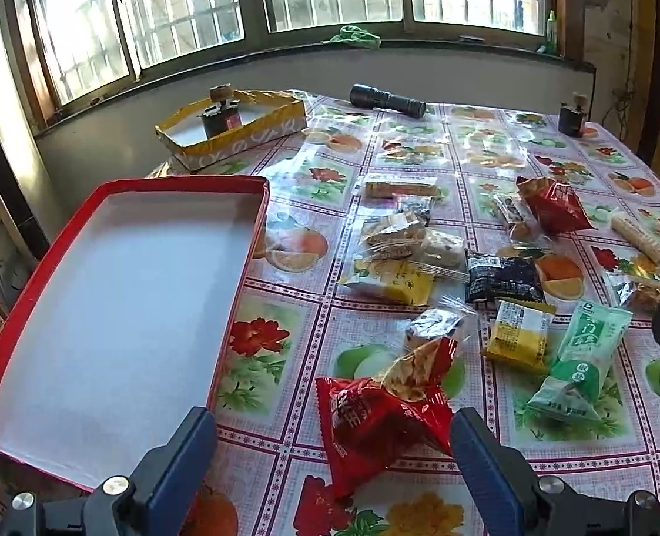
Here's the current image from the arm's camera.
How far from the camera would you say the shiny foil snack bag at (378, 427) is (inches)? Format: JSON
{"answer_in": 6.5}

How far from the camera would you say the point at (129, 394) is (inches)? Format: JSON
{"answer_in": 8.1}

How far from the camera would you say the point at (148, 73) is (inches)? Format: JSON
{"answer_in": 55.8}

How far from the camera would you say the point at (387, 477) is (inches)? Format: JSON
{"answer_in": 6.7}

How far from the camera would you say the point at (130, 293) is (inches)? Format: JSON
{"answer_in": 10.5}

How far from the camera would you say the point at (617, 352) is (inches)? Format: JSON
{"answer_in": 8.3}

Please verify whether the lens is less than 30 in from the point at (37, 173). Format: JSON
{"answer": false}

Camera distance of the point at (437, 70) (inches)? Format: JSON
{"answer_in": 47.3}

